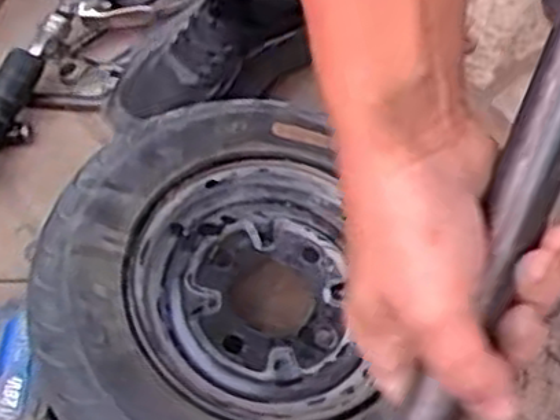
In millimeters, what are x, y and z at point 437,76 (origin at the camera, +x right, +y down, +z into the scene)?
(56, -47, 316)

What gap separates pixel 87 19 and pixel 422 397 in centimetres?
63.0

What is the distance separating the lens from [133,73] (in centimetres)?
82.7

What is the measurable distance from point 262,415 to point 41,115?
1.296 feet

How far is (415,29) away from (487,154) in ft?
0.179

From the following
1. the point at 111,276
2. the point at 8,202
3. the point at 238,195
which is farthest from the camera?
the point at 8,202

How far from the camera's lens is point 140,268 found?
667 mm

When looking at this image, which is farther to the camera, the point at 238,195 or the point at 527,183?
the point at 238,195

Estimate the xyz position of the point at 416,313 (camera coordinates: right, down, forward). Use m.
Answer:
(0.047, 0.036, 0.304)

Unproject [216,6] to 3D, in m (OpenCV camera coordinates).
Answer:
(-0.050, -0.166, 0.762)

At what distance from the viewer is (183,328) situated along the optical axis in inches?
26.16

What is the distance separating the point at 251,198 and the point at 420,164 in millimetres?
419

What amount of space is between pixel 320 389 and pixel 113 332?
0.506 feet

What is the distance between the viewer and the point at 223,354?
662 mm

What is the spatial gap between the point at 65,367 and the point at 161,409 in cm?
6.9

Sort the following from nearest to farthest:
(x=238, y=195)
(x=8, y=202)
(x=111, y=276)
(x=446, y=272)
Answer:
(x=446, y=272)
(x=111, y=276)
(x=238, y=195)
(x=8, y=202)

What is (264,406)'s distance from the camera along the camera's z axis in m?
0.632

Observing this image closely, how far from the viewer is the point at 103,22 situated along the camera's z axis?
87.8cm

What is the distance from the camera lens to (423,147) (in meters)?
0.313

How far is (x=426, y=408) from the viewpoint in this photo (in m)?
0.338

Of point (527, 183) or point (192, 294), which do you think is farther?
point (192, 294)

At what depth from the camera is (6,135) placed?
84.7 centimetres

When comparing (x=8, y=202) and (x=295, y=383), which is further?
(x=8, y=202)
